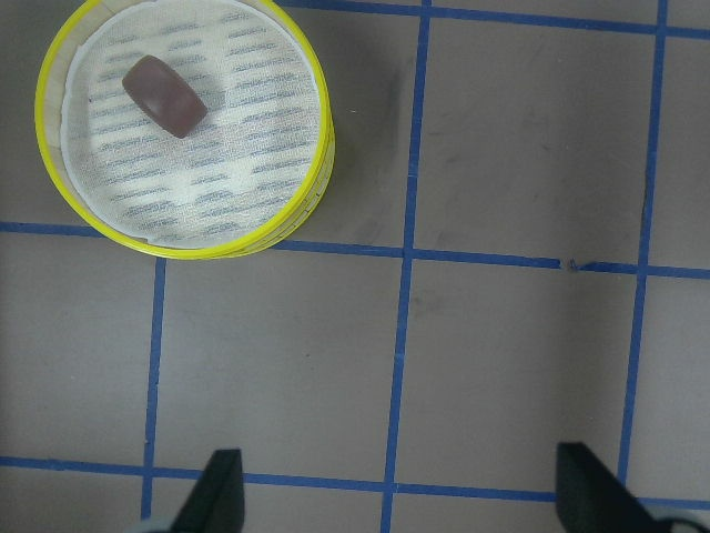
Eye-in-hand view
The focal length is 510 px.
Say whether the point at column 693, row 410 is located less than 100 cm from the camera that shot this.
yep
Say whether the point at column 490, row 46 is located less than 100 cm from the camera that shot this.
yep
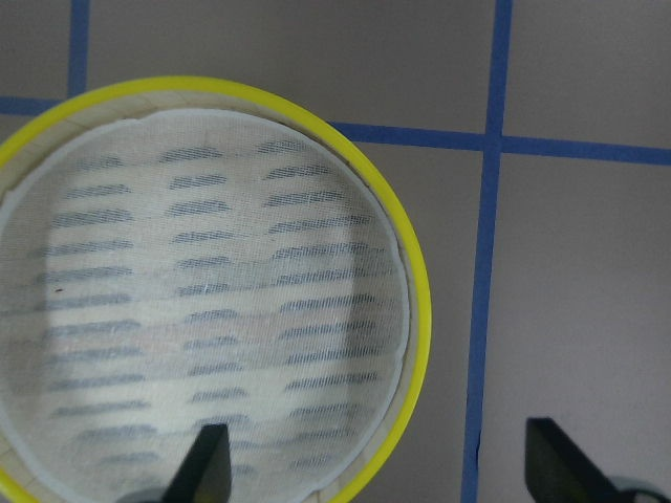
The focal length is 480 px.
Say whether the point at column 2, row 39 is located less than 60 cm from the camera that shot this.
yep
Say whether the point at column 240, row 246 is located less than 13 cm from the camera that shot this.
nope
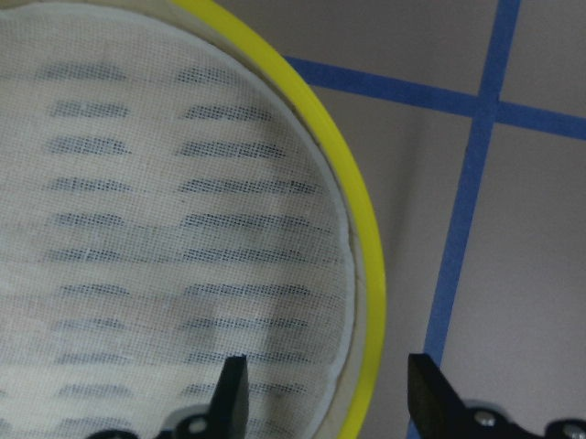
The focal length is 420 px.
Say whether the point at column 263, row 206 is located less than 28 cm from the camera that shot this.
yep
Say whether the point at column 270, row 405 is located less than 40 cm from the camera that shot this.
yep
